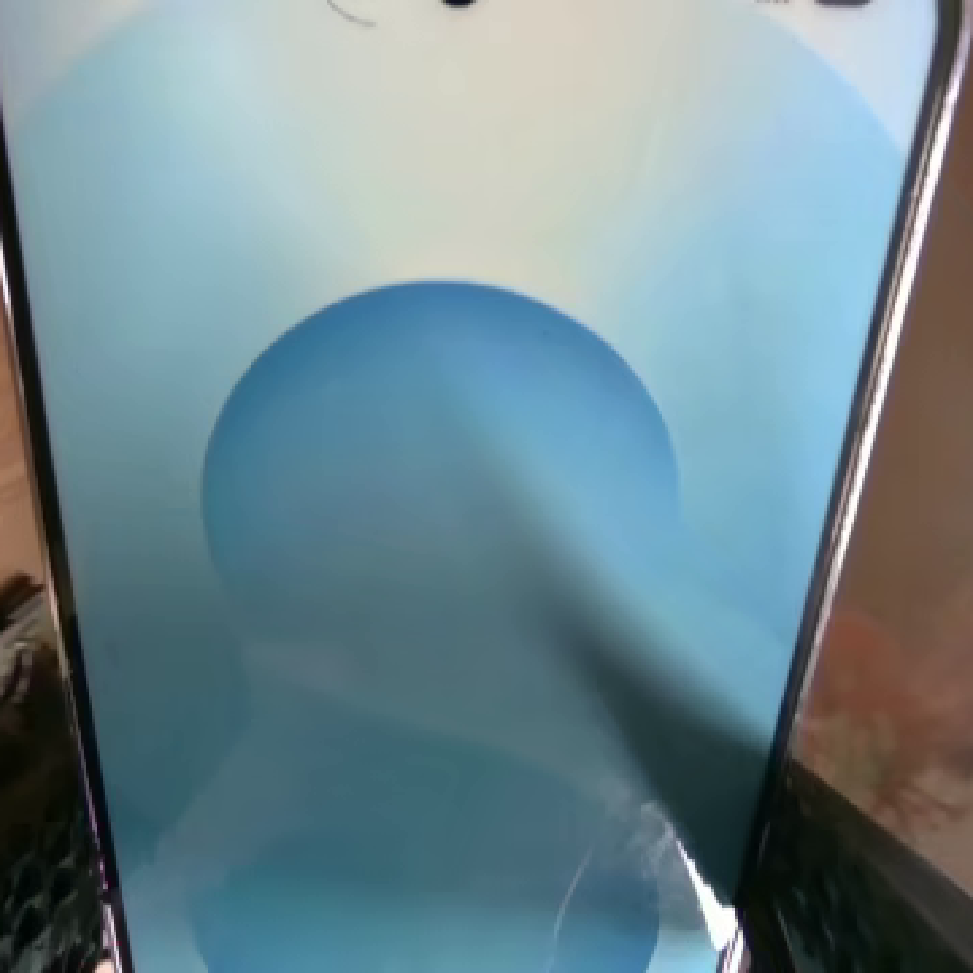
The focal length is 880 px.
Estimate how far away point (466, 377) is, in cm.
7.1
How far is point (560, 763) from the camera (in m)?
0.083
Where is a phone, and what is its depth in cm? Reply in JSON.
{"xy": [458, 255], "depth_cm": 6.7}
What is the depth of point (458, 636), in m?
0.079
